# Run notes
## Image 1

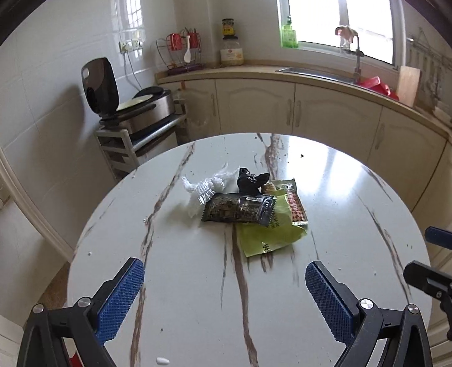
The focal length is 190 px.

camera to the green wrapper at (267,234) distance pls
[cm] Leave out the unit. 25.2
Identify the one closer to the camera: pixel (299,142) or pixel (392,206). pixel (392,206)
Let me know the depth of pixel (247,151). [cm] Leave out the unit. 44.7
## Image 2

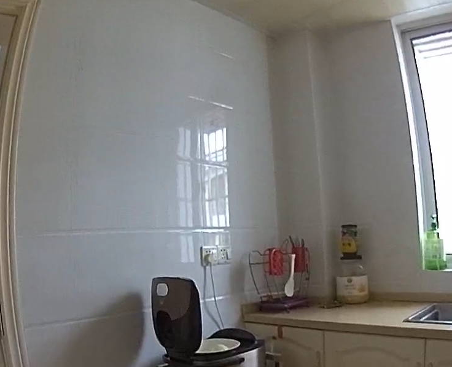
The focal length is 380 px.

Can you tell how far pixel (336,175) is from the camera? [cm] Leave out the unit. 212.1
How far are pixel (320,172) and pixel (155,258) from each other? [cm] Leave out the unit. 98.8
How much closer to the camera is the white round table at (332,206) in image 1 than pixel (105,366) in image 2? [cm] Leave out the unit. 100.6
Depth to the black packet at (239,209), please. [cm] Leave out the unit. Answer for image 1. 27.3
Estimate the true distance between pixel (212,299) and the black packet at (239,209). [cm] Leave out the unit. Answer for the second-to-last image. 12.5
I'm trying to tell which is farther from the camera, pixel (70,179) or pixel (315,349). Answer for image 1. pixel (70,179)
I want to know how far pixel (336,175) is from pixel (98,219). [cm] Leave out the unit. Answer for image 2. 129.9
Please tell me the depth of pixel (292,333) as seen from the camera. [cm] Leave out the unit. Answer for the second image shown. 154.7
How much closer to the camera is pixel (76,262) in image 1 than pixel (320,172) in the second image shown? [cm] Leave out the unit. 180.3
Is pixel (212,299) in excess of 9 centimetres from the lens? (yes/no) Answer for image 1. Yes
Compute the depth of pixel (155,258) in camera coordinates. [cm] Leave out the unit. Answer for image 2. 155.8
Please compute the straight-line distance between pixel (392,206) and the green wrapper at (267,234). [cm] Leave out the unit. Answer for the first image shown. 27.1
